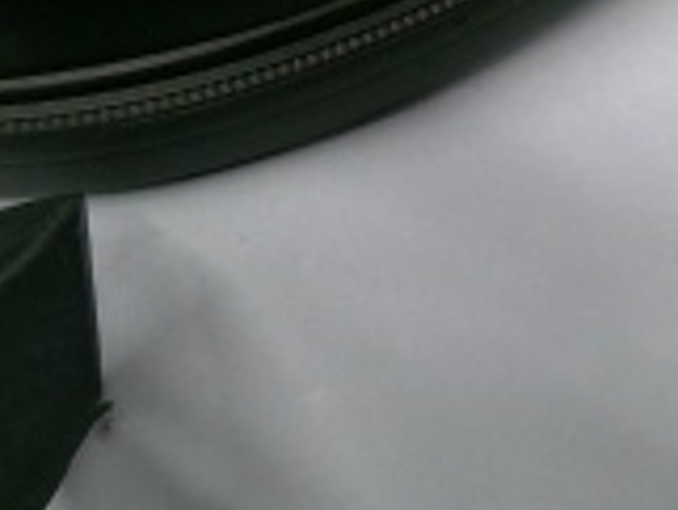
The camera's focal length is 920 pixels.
Query: Looking at this photo, what's the depth of the spot at pixel (642,23)? [cm] No need to be exact.
Result: It's about 14 centimeters away.
Query: If I'm looking through this camera, how far away is the spot at pixel (583,347)? [cm] No need to be exact.
Result: Roughly 13 centimeters.
Query: Depth estimate for the spot at pixel (322,2), please. [cm] No need to be exact.
Result: I'd estimate 12 centimeters.
